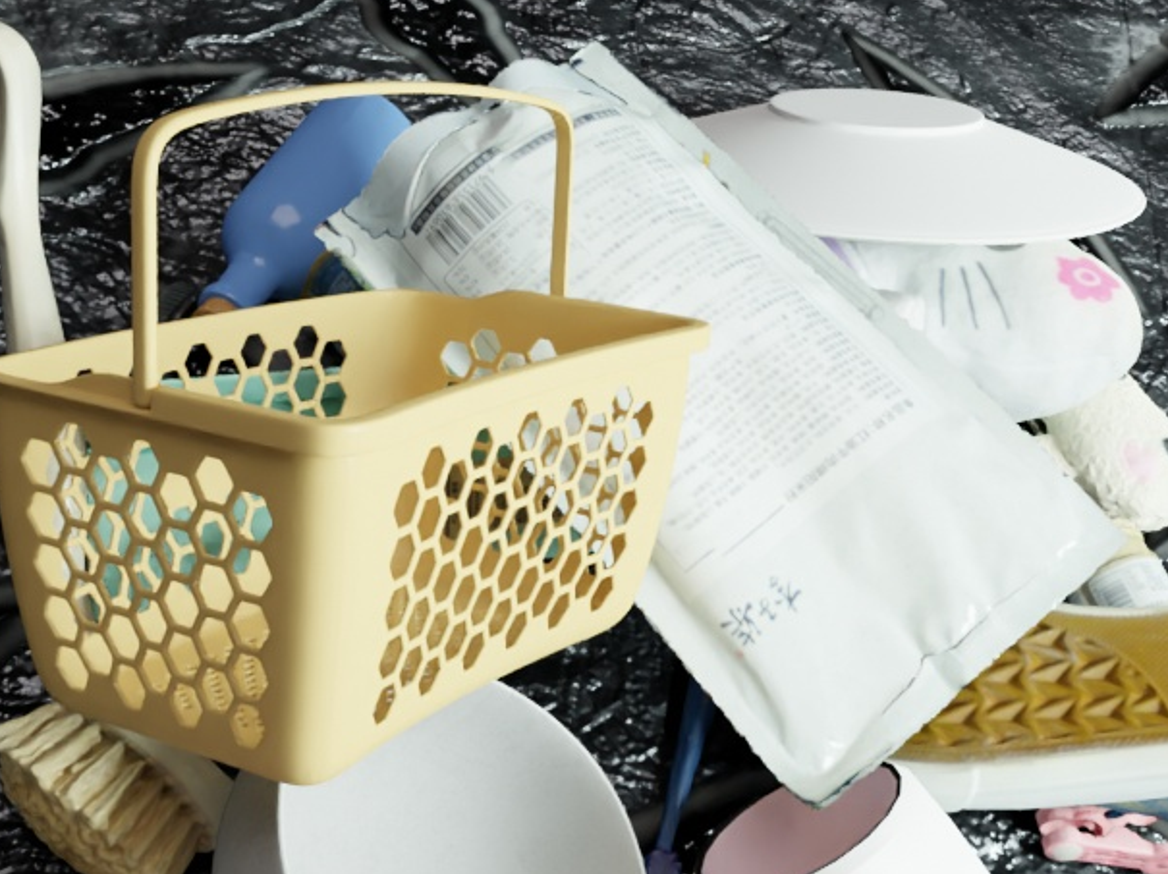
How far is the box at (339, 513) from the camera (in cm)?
61.6
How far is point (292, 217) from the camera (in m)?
0.67
